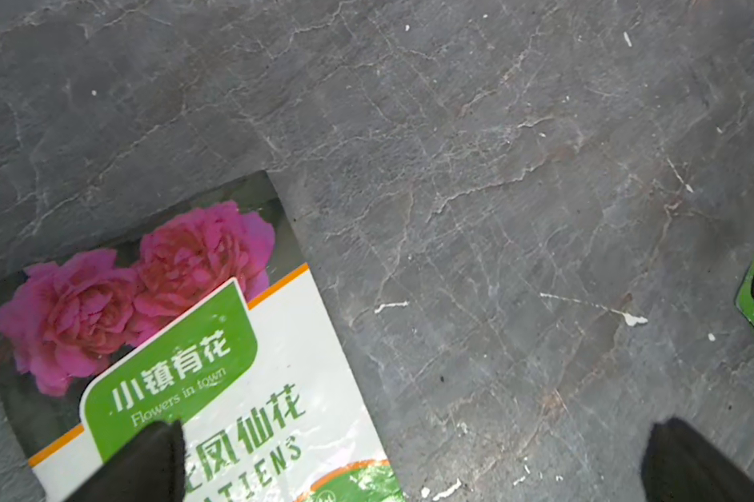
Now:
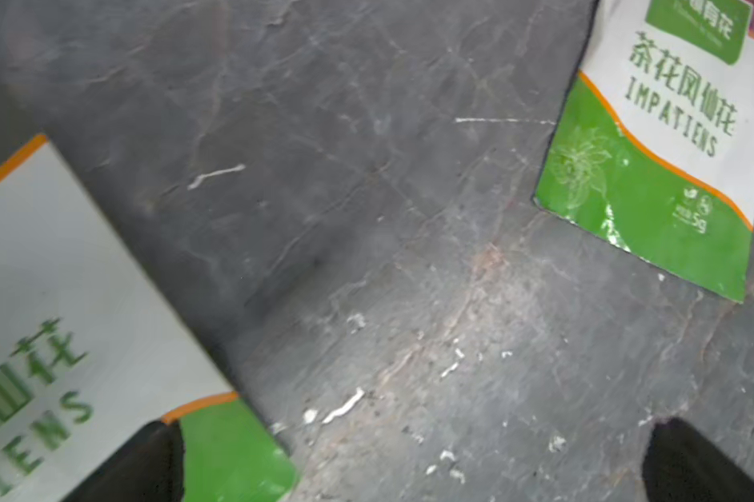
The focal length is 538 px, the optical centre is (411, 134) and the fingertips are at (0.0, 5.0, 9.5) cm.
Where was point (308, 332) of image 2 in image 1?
[431, 429]
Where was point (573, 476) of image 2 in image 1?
out of view
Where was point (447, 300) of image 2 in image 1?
[522, 426]
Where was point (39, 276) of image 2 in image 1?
[289, 354]
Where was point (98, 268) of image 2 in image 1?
[322, 355]
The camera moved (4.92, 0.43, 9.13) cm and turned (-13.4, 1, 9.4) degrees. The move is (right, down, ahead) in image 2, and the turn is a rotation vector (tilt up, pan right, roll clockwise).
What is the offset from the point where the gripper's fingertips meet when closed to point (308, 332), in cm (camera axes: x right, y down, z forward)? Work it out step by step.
Same point in image 1: (431, 429)
Lens distortion: small
Without the rotation = (431, 429) rotated by (13.4, -1, -9.4) degrees = (454, 276)
Shift in x = 454 - 308 = 146 px
Pixels from centre = 454 - 411 = 43 px
Depth = (focal length × move right - pixels from centre × move ahead) / shift = (538 × 4.92 - 43 × 9.13) / 146 = (2646.96 - 392.59) / 146 = 2254.37 / 146 = 15.4 cm
Right of the camera ≈ -3.0 cm
Down from the camera ≈ 5.3 cm
Offset = (right, down, depth) - fingertips = (-3.0, 5.3, 15.4) - (0.0, 5.0, 9.5) = (-3.0, 0.3, 5.9) cm
Is that point where the fingertips would close? no
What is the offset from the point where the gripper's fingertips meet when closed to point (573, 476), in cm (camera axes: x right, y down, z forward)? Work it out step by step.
Same point in image 1: out of view, so can't triangulate
Depth ≈ 18.7 cm
Right of the camera ≈ 5.6 cm
Down from the camera ≈ 11.2 cm
Offset = (right, down, depth) - fingertips = (5.6, 11.2, 18.7) - (0.0, 5.0, 9.5) = (5.6, 6.2, 9.2) cm
Is that point where the fingertips would close? no
